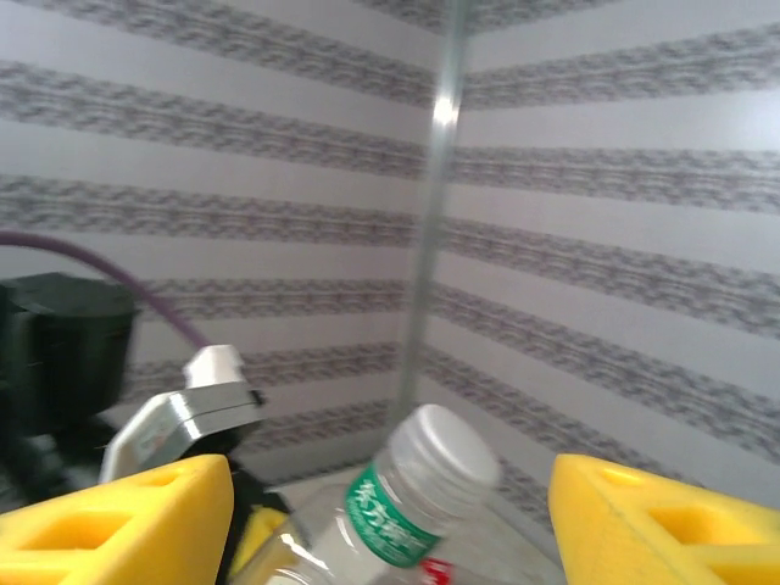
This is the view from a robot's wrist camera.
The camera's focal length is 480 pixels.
### Does a forward translation of 0.03 metres leave the gripper's fingertips short of the point level with the white cap at 440,456? (yes/no)
Yes.

### To line up with the white cap at 440,456, should the gripper head left or head right?
Right.

### If the gripper moves 0.076 metres straight forward, do its fingertips undershoot the position level with the bottle at 391,508? (yes/no)
No.

